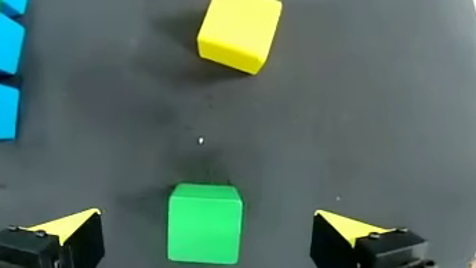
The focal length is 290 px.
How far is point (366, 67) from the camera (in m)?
0.15
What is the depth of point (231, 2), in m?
0.12
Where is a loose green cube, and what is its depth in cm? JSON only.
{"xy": [204, 225], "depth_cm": 11.3}
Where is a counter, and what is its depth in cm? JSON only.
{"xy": [358, 7], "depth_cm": 15.1}
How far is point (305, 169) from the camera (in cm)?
14.4
